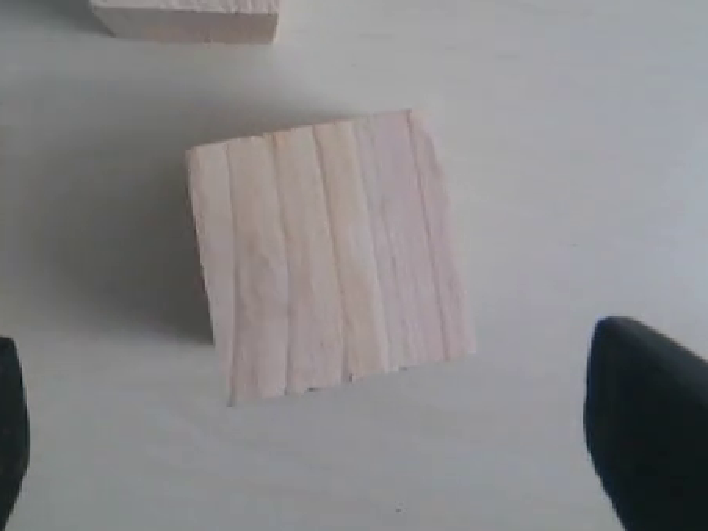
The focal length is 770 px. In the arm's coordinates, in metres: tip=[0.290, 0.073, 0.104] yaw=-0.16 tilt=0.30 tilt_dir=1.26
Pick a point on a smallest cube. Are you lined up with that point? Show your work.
Smallest cube: pixel (328, 235)
Going straight down, the gripper lands at: (281, 302)
Error right in the image ~ 0.011 m
Error up in the image ~ 0.016 m
Image right, in the arm's axes = (cos(yaw), sin(yaw)) = (cos(-0.16), sin(-0.16)) = (0.987, -0.159)
Image up, in the arm's axes = (-sin(yaw), cos(yaw)) = (0.159, 0.987)
Move = error right * image right + error up * image up = 0.011 * (0.987, -0.159) + 0.016 * (0.159, 0.987) = (0.013, 0.014) m
Goal = tip + move = (0.290, 0.073) + (0.013, 0.014) = (0.303, 0.087) m
Distance to move = sqrt(0.013**2 + 0.014**2) = 0.019 m
Lined up (within 0.02 m)? 0.019 < 0.02, so yes
